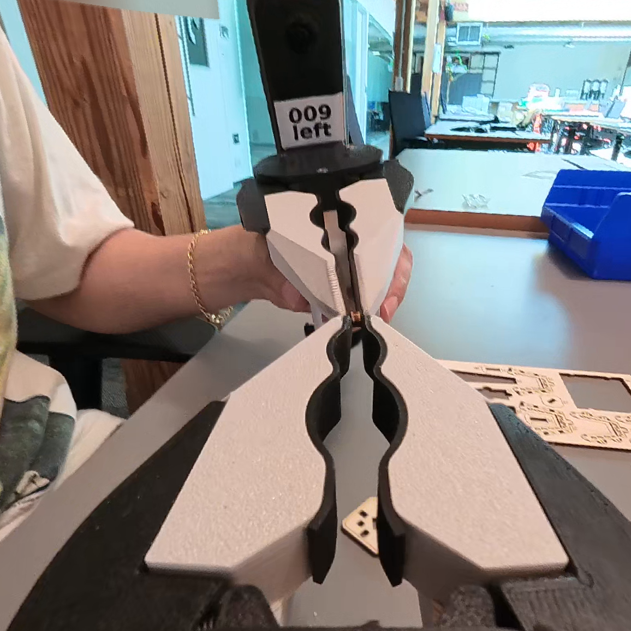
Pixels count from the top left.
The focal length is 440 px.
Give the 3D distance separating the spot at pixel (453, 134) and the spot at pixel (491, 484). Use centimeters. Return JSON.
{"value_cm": 298.2}

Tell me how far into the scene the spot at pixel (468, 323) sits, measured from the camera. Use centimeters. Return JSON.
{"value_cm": 40.9}

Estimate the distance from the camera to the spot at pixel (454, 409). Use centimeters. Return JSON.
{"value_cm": 8.8}

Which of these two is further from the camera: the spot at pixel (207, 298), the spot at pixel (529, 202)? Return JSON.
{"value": "spot at pixel (529, 202)"}

